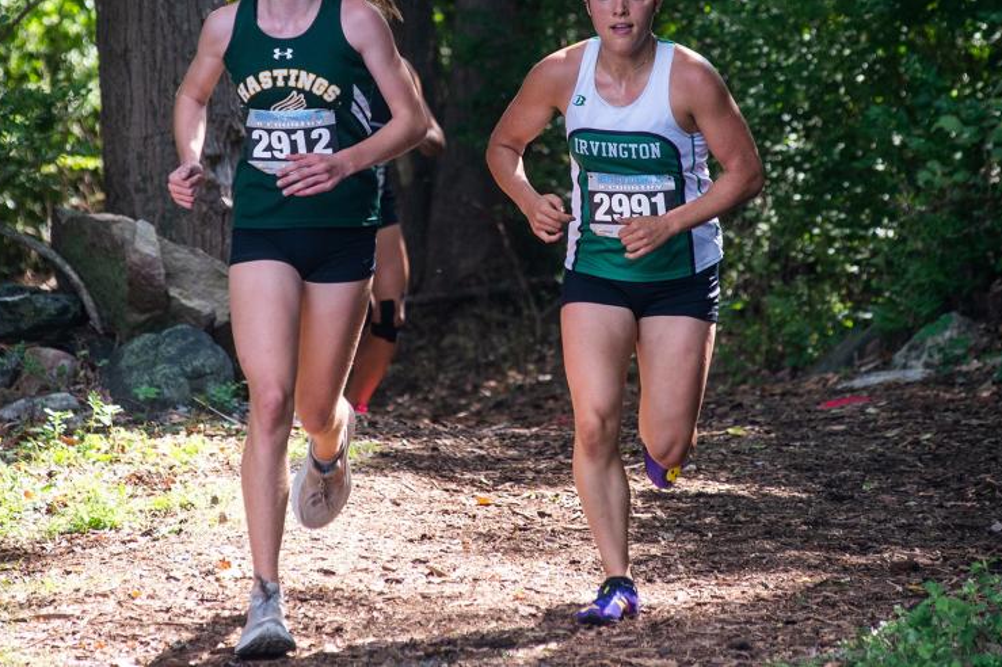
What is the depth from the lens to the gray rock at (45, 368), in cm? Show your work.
Opposite edges: (20, 371), (77, 371)
Actual size parallel to the image plane ≈ 31.8 cm
Apparent size = 77 - 20 = 57 px
Focal length ≈ 3110 px
Distance from the camera = focal length * actual size / apparent size = 3110 * 31.8 / 57 = 1735.1 cm
